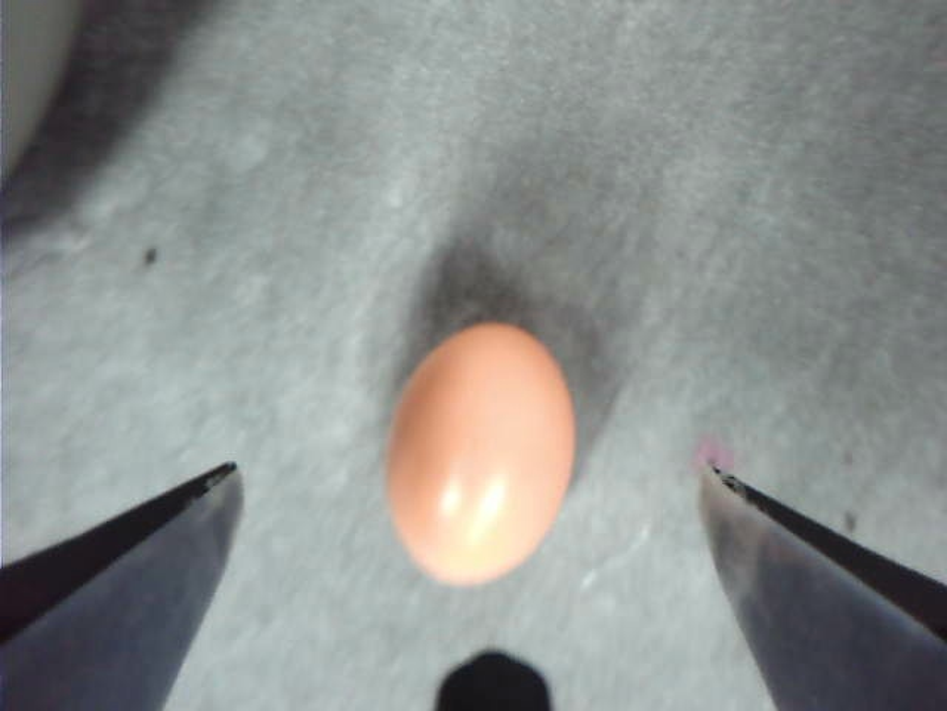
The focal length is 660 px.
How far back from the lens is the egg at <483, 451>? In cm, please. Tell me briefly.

Maybe 14.5 cm.

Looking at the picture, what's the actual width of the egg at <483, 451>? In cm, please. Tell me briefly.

It measures about 4.3 cm.

